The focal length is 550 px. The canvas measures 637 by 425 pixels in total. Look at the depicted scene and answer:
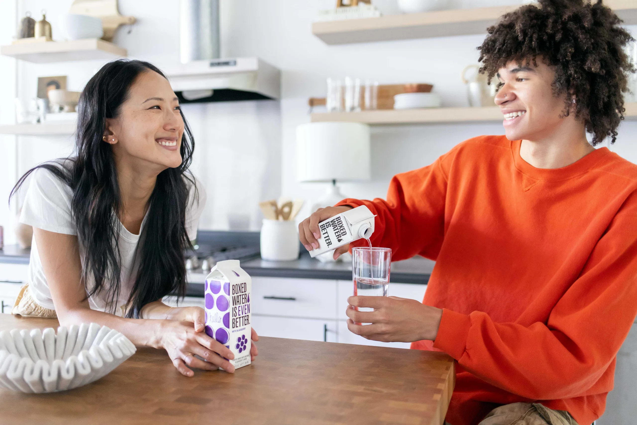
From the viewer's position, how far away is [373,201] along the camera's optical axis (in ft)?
4.83

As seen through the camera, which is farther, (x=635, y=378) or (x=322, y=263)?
(x=322, y=263)

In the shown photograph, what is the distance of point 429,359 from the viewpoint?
0.98 m

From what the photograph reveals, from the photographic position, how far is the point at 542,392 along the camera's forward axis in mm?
991

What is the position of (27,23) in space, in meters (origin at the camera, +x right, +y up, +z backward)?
(-1.64, 1.07, -3.08)

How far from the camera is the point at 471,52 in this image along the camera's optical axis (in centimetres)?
258

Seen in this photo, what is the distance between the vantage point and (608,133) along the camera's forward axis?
129cm

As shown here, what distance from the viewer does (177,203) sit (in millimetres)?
1471

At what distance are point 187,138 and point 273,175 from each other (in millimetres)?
534

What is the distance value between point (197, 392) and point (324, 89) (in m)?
2.20

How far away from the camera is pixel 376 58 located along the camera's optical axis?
272 cm

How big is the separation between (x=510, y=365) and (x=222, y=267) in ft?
1.79

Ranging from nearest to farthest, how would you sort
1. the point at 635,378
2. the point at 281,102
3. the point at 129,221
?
1. the point at 129,221
2. the point at 635,378
3. the point at 281,102

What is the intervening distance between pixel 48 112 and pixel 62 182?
2.07m

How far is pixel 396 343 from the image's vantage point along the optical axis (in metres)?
2.10

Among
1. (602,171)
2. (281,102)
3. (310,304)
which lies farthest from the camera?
(281,102)

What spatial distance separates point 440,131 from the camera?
8.69ft

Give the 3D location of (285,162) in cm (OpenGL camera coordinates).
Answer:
(-18, 27, -290)

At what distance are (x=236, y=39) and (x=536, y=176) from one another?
211 cm

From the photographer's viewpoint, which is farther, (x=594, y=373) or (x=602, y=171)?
(x=602, y=171)

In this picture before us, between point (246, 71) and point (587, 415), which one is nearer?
point (587, 415)

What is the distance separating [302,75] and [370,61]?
36cm

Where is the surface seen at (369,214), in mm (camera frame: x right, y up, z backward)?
(107, -4, -1157)
